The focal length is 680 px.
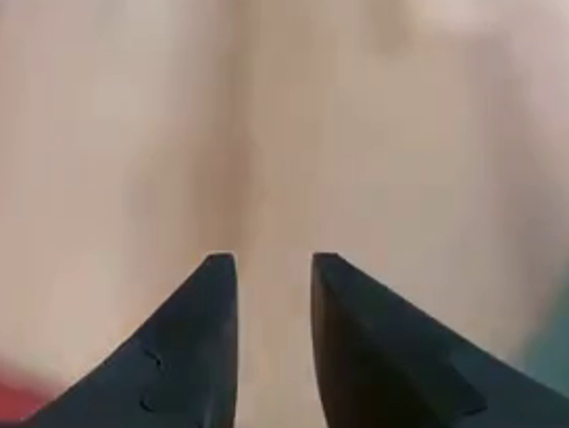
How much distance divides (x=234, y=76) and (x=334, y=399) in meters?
0.245

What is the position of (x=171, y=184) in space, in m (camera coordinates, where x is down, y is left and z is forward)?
(-0.012, 0.047, 0.276)

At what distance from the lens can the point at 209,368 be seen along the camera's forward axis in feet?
0.220

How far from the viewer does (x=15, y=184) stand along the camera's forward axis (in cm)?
26.2

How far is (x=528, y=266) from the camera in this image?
0.289 metres

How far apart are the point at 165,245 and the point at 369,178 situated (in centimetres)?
9.5

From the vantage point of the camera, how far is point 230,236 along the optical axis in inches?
10.54

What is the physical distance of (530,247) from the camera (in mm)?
294

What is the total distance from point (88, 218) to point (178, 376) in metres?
0.206

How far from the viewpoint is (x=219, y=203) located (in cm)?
27.6

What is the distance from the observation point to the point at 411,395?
6.6 cm

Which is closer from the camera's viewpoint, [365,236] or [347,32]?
[365,236]

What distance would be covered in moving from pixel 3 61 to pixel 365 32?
0.183m

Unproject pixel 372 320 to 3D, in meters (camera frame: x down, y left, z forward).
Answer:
(0.012, -0.010, 0.081)

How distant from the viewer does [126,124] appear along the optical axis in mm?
289

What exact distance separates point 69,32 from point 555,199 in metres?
0.239

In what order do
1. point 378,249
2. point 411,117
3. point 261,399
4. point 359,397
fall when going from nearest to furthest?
point 359,397
point 261,399
point 378,249
point 411,117

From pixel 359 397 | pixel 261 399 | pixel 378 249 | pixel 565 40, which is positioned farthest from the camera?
pixel 565 40

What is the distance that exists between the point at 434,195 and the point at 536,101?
3.59 inches

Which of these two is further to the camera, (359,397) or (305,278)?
(305,278)

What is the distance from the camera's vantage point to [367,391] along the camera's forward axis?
7.9 centimetres

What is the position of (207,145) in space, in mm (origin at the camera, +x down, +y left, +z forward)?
(-30, 34, 291)

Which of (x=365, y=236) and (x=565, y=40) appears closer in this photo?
(x=365, y=236)
